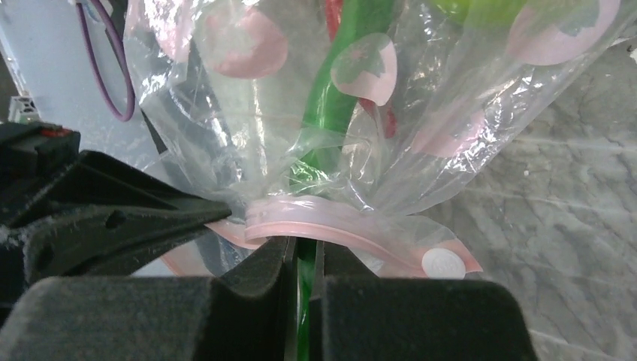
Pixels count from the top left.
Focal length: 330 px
Point (545, 140) sits 15 cm from the camera.
Point (558, 308) is at a depth of 17 cm.
Point (376, 186) lies at roughly 15 cm from the camera.
The camera depth at point (617, 40) is 13 cm.
From the viewpoint of this photo, point (615, 162) is 14 cm away.
Given point (576, 236) and point (150, 280), the farther one from the lens is point (576, 236).
The straight-line distance between point (576, 236) and point (376, 186) is 10 cm.
